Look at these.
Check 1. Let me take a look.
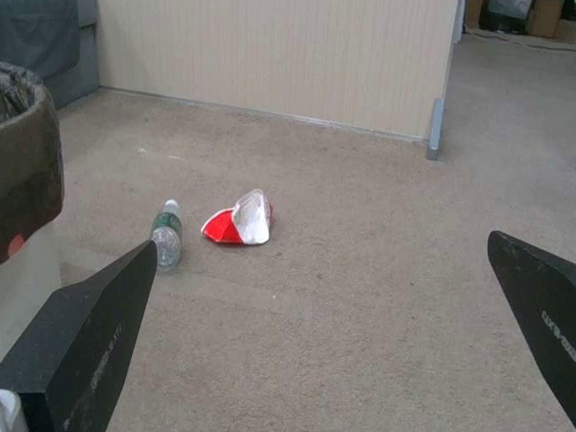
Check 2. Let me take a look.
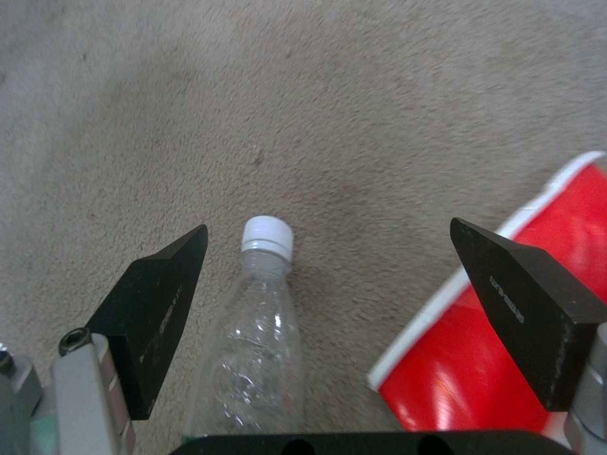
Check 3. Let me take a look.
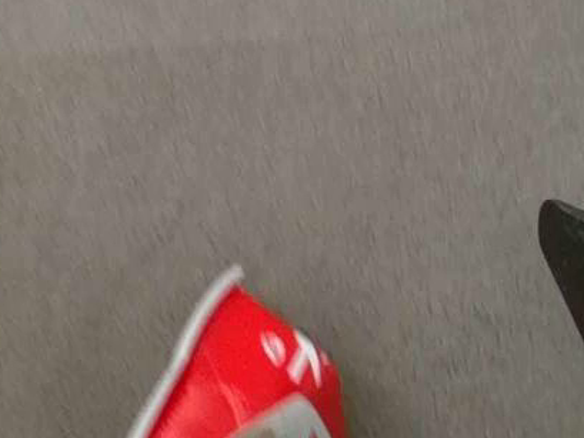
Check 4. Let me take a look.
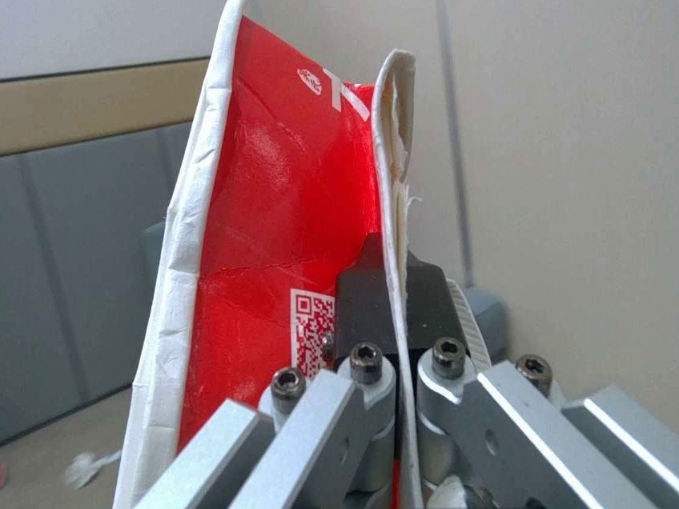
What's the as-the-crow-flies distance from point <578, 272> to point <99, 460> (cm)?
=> 148.4
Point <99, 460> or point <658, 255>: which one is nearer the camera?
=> point <658, 255>
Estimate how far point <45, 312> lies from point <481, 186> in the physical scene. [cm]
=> 156.4
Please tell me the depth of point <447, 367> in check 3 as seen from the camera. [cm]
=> 28.1
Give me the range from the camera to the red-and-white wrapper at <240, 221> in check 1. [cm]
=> 88.8
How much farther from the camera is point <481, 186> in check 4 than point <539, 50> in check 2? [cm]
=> 78.4
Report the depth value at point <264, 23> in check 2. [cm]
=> 33.5
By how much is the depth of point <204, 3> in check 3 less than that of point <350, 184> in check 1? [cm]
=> 76.8
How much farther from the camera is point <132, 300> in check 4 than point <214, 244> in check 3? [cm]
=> 133.2
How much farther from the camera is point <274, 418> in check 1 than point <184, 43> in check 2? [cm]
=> 19.6
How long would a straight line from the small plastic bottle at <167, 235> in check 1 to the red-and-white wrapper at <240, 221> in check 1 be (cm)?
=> 16.0
